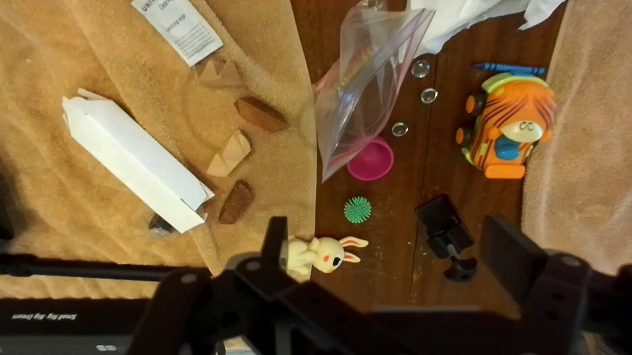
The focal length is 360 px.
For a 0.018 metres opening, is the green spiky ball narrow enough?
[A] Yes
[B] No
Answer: [B]
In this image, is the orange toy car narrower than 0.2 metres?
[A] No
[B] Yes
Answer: [B]
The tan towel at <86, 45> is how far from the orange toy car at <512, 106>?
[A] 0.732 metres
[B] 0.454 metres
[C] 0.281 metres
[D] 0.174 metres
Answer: [B]
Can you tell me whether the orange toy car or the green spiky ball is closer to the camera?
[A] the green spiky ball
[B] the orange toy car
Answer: [B]
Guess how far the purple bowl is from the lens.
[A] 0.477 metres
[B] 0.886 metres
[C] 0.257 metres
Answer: [A]
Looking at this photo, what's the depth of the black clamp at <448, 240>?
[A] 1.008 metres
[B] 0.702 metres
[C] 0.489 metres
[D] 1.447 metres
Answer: [C]
